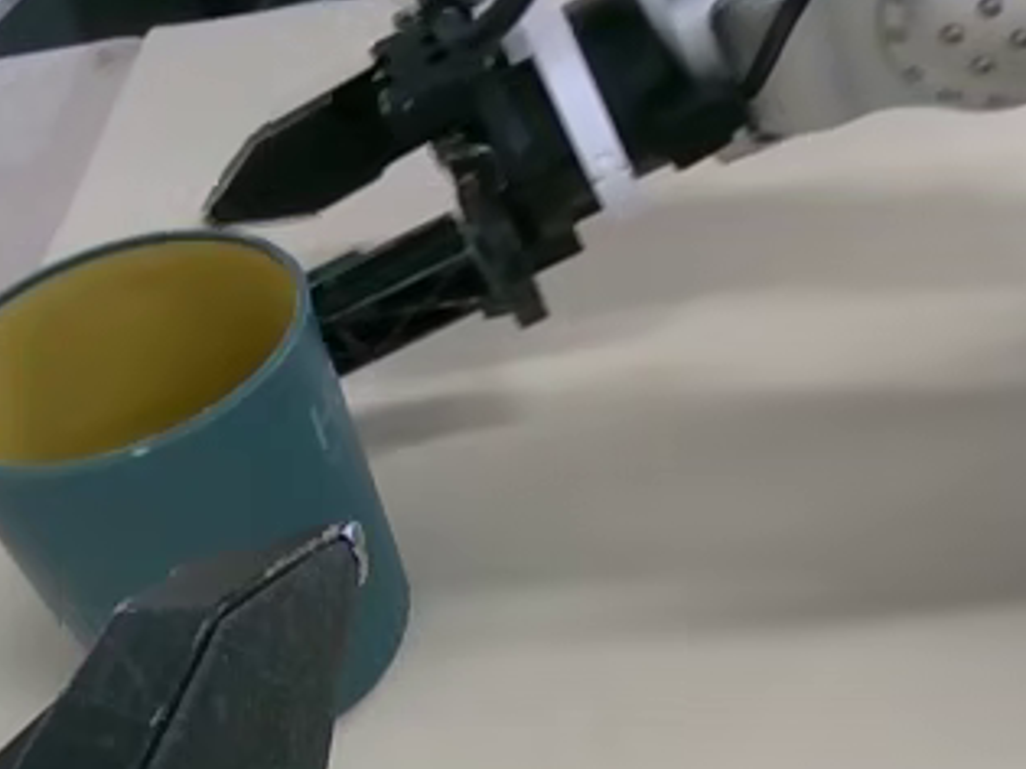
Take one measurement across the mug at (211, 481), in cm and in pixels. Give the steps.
True size ≈ 8.0 cm
Edges: (7, 553), (358, 431)
Size in pixels = √((358 - 7)² + (553 - 431)²) = 372 px
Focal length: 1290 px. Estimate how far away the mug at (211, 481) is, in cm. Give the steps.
Distance = focal length × true size / size in pixels = 1290 × 8.0 / 372 = 27.7 cm
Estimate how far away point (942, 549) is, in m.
0.328
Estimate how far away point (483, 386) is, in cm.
39.4
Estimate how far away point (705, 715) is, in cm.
29.9
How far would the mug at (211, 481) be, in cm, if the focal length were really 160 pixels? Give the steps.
Distance = focal length × true size / size in pixels = 160 × 8.0 / 372 = 3.4 cm
